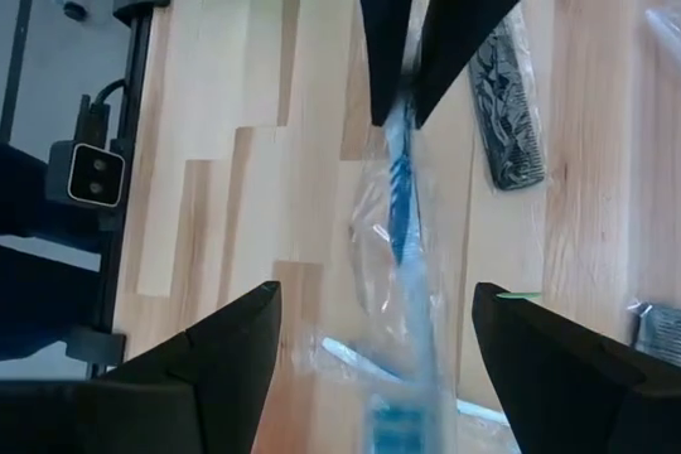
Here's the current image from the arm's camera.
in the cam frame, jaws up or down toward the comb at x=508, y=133 Up
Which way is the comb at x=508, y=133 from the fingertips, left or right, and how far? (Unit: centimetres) Right: 10 cm
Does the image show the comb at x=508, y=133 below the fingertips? No
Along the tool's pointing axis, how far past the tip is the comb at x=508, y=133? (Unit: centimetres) Roughly 17 cm
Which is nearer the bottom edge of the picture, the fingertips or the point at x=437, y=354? The point at x=437, y=354
